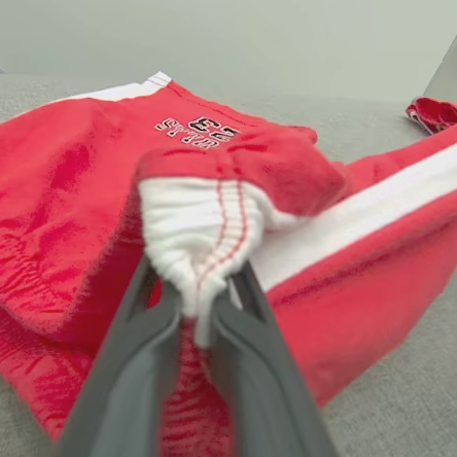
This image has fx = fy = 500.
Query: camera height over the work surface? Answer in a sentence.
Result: The camera is 0.168 m above the work surface.
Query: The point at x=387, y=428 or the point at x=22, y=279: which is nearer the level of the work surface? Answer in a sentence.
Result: The one that's lower is the point at x=387, y=428.
